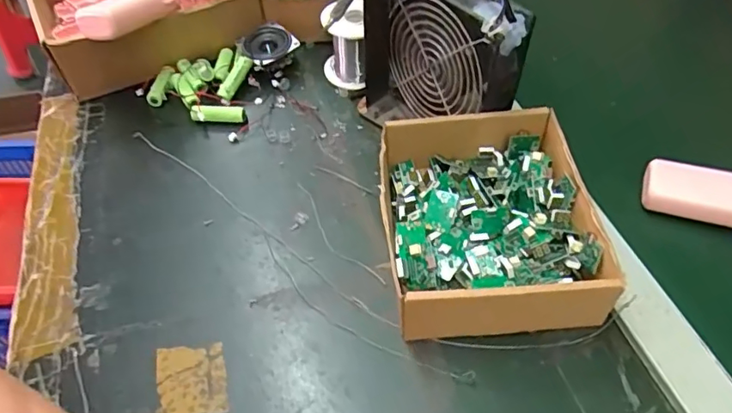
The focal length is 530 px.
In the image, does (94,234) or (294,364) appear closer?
(294,364)

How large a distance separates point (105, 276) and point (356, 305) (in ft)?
0.62

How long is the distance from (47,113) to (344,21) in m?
0.30

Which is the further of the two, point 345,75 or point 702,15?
point 702,15

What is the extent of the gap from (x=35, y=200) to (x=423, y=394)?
1.166ft

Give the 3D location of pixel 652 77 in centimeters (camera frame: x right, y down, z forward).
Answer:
(44.3, -20.0, 82.6)

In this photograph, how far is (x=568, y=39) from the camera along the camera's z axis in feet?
2.71

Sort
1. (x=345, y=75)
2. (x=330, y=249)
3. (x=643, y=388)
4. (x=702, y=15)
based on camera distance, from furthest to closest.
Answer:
(x=702, y=15)
(x=345, y=75)
(x=330, y=249)
(x=643, y=388)

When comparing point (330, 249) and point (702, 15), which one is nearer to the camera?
point (330, 249)

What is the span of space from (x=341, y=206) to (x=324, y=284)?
74 millimetres

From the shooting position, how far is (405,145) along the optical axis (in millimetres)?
432

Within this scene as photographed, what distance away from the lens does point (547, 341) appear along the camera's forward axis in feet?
1.16

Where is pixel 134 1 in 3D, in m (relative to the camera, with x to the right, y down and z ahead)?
(-0.207, -0.183, 0.479)

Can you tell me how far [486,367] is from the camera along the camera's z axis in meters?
0.34

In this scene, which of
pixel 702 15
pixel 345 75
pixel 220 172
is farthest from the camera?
pixel 702 15

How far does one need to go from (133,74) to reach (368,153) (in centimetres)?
26.6

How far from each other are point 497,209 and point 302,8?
0.973ft

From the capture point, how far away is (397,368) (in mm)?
348

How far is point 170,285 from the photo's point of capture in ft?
1.30

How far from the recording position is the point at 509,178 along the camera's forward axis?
16.49 inches

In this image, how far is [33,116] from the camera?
120.3cm

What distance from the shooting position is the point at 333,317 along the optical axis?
37.4 cm

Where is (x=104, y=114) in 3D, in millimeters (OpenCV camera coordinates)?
(-253, -89, 518)
